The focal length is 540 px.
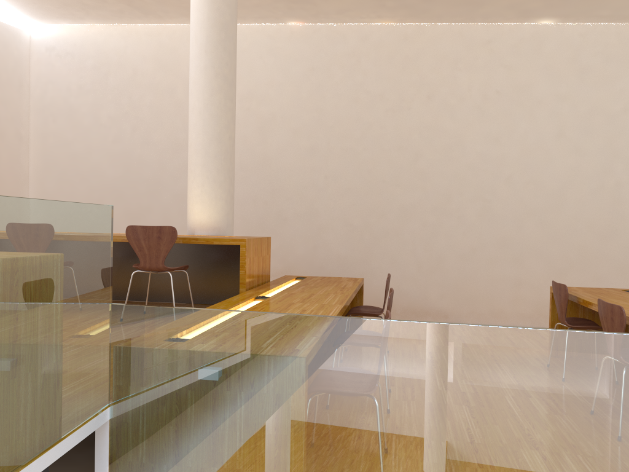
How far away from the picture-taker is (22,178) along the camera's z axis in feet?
22.7

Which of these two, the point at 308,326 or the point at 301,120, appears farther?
the point at 301,120

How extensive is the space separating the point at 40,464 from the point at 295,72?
555cm

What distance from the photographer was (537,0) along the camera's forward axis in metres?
5.54

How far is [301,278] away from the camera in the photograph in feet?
16.6

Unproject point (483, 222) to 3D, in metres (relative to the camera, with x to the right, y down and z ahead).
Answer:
(1.92, -0.15, 6.18)

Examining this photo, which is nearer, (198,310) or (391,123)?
(198,310)

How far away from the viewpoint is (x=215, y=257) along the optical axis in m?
4.79

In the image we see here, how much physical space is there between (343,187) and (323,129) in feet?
2.35

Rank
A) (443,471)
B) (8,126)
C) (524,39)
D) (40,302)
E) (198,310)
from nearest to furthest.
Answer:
(40,302)
(443,471)
(198,310)
(524,39)
(8,126)

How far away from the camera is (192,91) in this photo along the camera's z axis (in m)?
4.91

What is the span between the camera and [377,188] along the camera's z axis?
6.36 m

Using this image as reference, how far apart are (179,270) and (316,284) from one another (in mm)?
1112

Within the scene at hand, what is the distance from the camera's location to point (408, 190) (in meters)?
6.30

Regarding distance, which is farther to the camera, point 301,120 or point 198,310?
point 301,120

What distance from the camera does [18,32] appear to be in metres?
6.80

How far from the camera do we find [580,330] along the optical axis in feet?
5.61

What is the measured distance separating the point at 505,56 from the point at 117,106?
185 inches

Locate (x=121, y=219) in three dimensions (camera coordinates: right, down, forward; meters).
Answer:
(-2.42, -0.20, 6.86)

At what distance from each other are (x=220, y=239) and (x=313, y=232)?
8.36 ft

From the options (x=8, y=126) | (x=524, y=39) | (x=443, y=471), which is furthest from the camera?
(x=8, y=126)

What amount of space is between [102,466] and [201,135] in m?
3.29

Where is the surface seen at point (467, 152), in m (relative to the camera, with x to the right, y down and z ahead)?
(1.73, -0.95, 6.19)
